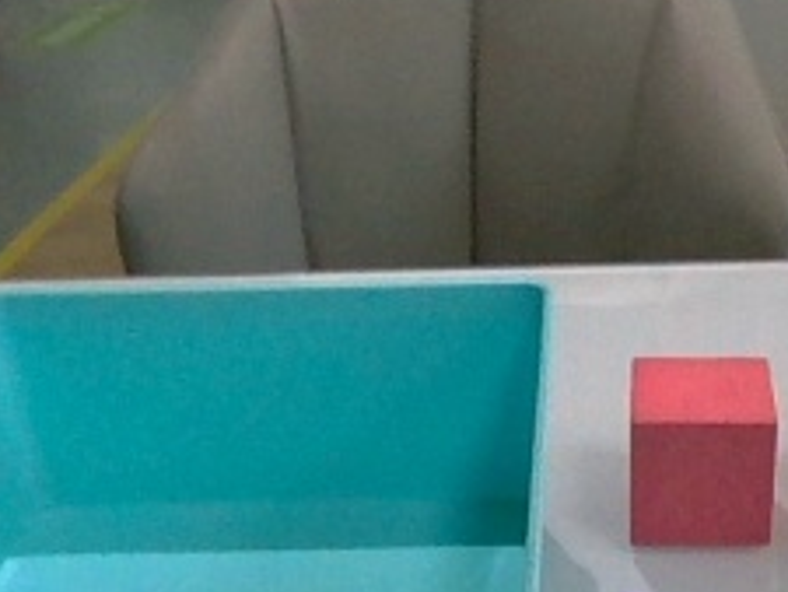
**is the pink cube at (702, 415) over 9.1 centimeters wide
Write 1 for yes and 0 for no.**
0

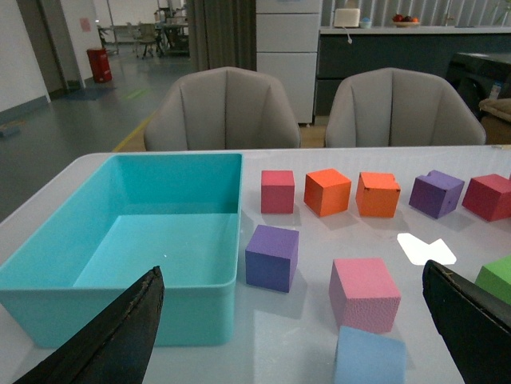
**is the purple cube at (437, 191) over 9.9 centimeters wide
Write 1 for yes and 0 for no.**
0

